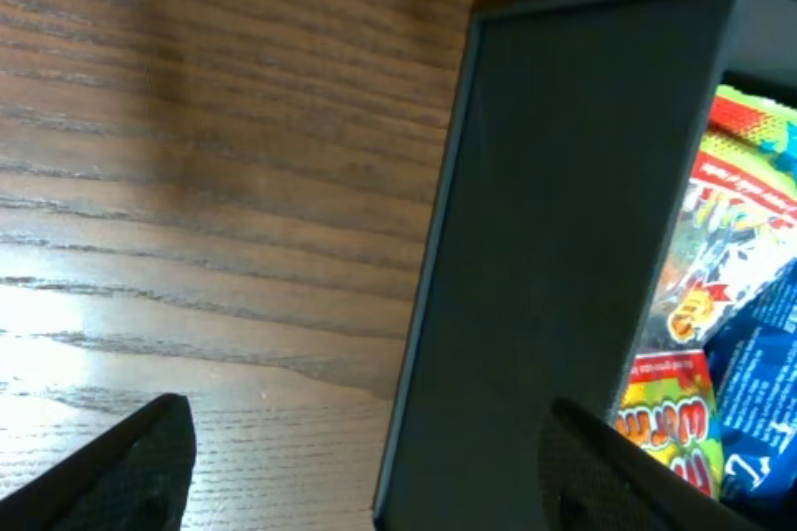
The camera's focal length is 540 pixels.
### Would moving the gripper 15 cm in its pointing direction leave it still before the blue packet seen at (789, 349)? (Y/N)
N.

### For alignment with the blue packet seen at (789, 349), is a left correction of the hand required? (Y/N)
N.

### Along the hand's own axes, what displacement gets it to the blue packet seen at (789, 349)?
Right by 16.1 cm, down by 5.6 cm, forward by 9.1 cm.

